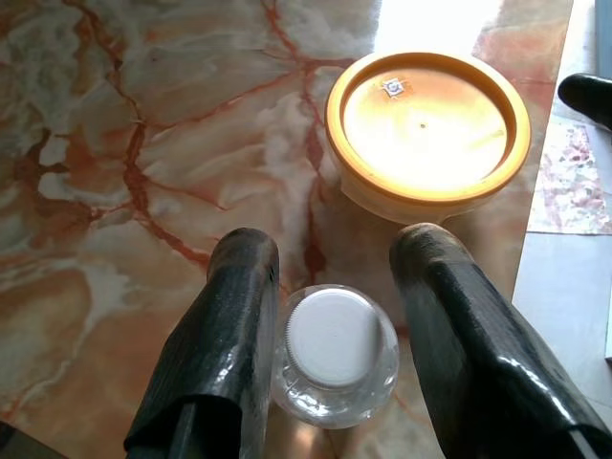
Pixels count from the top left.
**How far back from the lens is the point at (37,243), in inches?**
10.9 in

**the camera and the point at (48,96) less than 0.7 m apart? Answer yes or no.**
yes

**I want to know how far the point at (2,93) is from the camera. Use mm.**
344 mm

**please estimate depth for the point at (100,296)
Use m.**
0.258 m

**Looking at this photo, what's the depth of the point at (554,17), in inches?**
14.3 in

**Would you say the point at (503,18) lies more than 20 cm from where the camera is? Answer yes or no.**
yes

